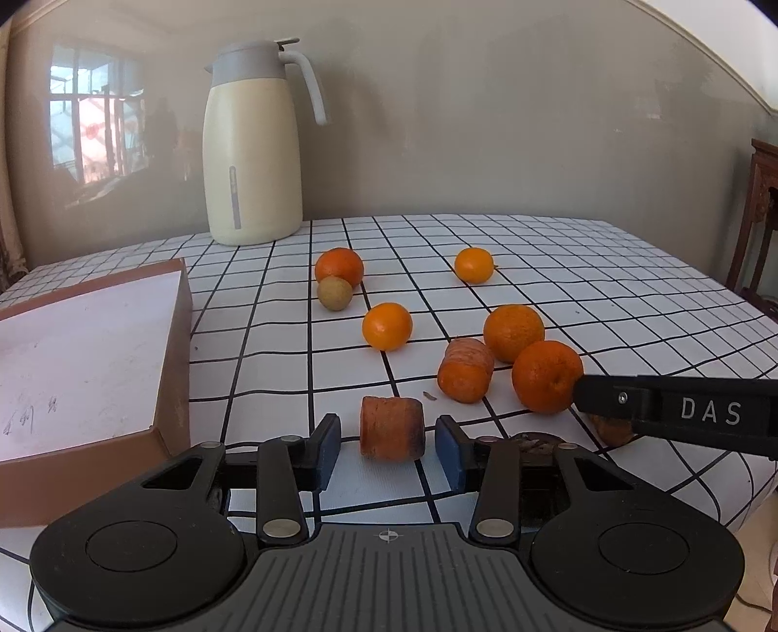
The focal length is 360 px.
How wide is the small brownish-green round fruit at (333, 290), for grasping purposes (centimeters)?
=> 2.7 centimeters
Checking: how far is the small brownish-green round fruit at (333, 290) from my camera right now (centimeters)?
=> 26.9 centimeters
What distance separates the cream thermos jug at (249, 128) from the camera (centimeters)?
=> 35.9 centimeters
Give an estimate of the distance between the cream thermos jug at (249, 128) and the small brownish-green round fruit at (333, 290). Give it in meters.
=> 0.262 meters
